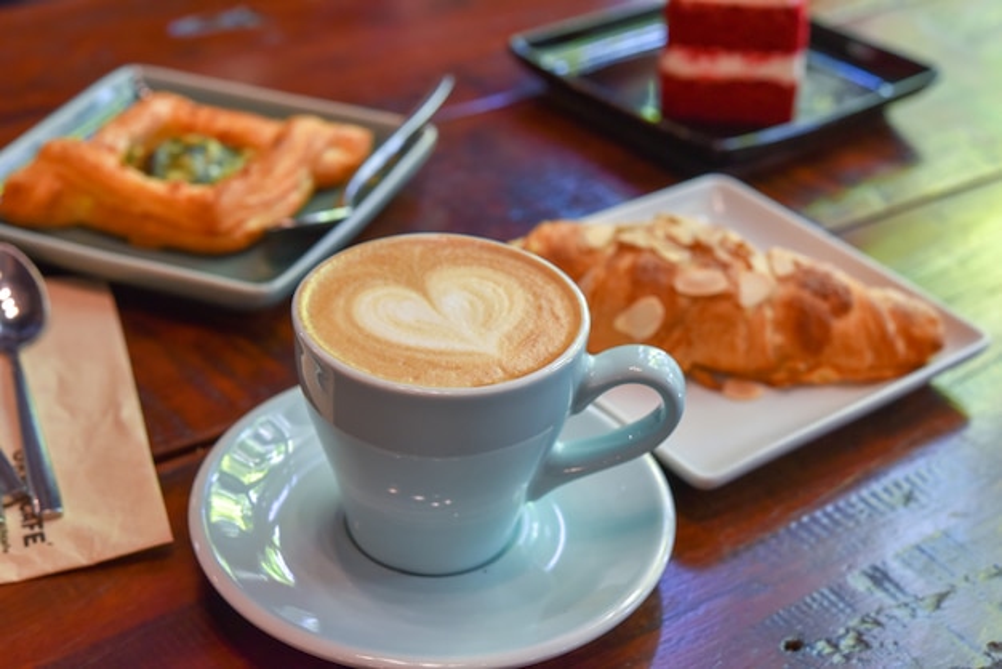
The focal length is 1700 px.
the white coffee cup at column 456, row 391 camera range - 0.48 metres
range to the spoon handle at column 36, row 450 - 0.57 metres
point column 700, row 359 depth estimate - 0.63 metres
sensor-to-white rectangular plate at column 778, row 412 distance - 0.62 metres
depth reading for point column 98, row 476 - 0.56 metres
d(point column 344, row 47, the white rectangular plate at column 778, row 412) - 0.38 metres
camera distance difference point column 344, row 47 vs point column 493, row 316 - 0.38 metres
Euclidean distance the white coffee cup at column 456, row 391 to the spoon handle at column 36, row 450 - 0.17 metres
